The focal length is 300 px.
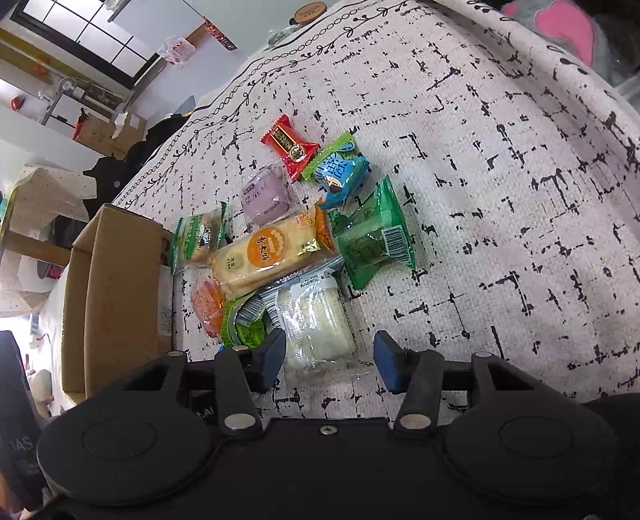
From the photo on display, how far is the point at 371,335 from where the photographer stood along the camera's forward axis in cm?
18.0

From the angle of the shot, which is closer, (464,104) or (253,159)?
(464,104)

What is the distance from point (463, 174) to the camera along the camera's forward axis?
167mm

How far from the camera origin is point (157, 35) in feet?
5.07

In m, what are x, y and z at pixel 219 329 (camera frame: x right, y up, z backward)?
(-0.087, -0.052, -0.220)

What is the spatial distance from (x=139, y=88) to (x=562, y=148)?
3358 mm

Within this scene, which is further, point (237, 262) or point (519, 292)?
point (237, 262)

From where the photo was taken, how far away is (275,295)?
7.82 inches

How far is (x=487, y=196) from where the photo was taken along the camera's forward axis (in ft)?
0.51

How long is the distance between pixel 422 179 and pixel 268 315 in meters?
0.14

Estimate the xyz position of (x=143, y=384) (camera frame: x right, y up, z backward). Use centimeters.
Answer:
(-5.5, -3.6, -7.0)

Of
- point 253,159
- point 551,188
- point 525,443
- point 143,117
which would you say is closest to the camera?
point 525,443

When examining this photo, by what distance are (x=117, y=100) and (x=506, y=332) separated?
11.650 feet

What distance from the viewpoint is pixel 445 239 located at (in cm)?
15.9

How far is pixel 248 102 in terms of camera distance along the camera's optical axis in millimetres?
299

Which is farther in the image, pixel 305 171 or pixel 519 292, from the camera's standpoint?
pixel 305 171

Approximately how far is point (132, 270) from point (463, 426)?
0.29m

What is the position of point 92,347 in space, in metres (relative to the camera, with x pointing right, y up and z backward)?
(-0.206, -0.074, -0.191)

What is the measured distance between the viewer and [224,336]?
0.681ft

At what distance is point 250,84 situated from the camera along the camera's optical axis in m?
0.30

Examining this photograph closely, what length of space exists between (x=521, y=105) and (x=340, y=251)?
159mm

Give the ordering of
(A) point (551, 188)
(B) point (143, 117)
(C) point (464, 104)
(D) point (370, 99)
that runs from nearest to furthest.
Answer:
(A) point (551, 188) → (C) point (464, 104) → (D) point (370, 99) → (B) point (143, 117)

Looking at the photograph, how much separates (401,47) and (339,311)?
9.11 inches
